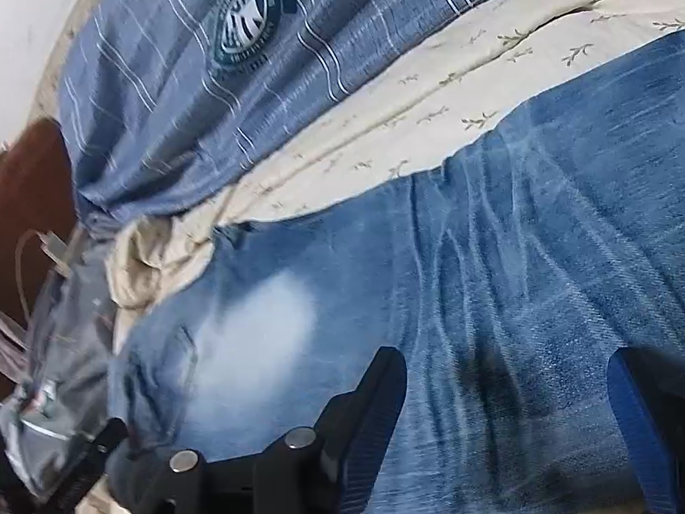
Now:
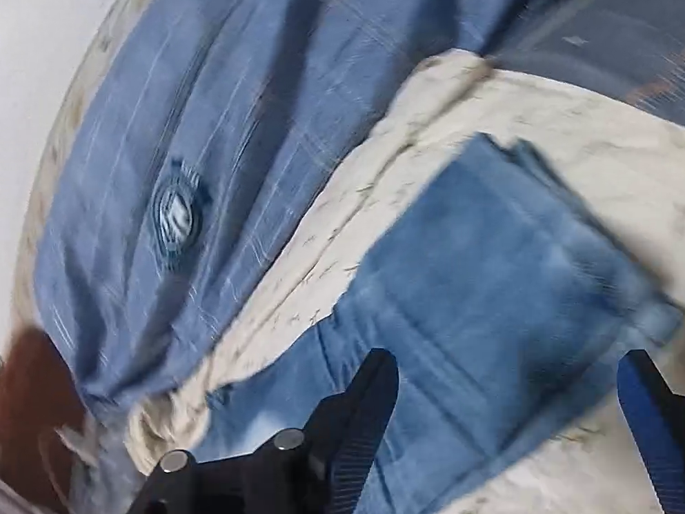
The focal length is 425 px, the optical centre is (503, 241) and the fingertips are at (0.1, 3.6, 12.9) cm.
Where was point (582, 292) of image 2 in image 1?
out of view
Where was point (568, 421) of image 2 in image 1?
out of view
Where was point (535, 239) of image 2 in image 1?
out of view
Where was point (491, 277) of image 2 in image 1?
out of view
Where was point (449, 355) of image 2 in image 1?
[664, 274]
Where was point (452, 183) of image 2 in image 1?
out of view
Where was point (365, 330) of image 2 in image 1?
[504, 199]
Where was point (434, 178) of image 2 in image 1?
[654, 40]
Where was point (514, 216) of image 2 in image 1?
out of view
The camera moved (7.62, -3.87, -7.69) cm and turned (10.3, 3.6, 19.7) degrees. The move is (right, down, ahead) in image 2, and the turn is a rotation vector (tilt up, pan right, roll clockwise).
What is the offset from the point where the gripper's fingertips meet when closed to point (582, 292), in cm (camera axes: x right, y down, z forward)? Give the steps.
Match in image 1: out of view, so can't triangulate
Estimated depth ≈ 18.3 cm
Right of the camera = (x - centre x) * depth / focal length = (582 - 503) * 18.3 / 425 = 3.4 cm
Down from the camera = (y - centre y) * depth / focal length = (292 - 241) * 18.3 / 425 = 2.2 cm
Offset = (right, down, depth) - fingertips = (3.4, 2.2, 18.3) - (0.1, 3.6, 12.9) = (3.3, -1.4, 5.4) cm
Is that point where the fingertips would close? no
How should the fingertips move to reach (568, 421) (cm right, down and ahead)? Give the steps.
Match in image 1: out of view, so can't triangulate
Estimated depth ≈ 16.7 cm
Right of the camera ≈ 2.8 cm
Down from the camera ≈ 7.6 cm
Offset = (right, down, depth) - fingertips = (2.8, 7.6, 16.7) - (0.1, 3.6, 12.9) = (2.7, 4.0, 3.8) cm
Is that point where the fingertips would close? no
